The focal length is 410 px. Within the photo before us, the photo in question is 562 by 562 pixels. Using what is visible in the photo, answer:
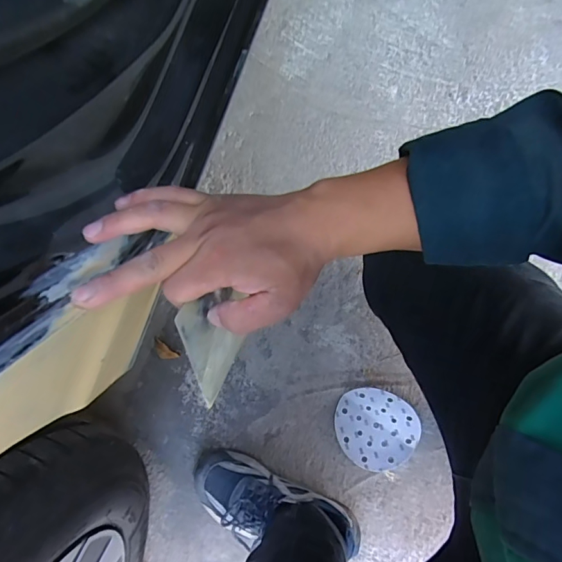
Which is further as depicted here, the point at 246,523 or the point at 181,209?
the point at 246,523

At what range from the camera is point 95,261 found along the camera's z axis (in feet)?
1.01

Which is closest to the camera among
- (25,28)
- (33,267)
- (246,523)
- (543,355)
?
(33,267)

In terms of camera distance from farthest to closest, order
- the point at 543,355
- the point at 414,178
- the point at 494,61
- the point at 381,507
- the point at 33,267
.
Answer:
1. the point at 494,61
2. the point at 381,507
3. the point at 543,355
4. the point at 414,178
5. the point at 33,267

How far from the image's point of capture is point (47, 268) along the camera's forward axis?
27.0 centimetres

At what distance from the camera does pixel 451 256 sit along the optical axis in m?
0.33

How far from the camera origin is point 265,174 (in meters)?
0.83

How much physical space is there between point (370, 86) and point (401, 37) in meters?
0.15

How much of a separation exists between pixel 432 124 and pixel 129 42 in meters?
0.65

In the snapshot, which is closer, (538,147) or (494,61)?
(538,147)

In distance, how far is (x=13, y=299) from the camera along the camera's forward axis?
0.23 metres

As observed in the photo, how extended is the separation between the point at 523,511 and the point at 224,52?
1.820 feet

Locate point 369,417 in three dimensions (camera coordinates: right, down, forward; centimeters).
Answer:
(15.3, 23.7, 71.9)

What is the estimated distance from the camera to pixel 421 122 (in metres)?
0.86

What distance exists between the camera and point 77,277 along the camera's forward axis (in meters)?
0.28

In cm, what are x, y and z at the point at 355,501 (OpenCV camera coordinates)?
(12.3, 36.7, 69.0)

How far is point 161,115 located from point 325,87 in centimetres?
53.4

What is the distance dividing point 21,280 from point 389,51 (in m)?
0.91

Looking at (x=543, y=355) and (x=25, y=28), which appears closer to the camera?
(x=25, y=28)

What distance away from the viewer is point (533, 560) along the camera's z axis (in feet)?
0.69

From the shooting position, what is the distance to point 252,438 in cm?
71.6

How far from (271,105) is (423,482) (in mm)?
775

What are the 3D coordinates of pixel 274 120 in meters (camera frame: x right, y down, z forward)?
(-0.014, -0.331, 0.858)
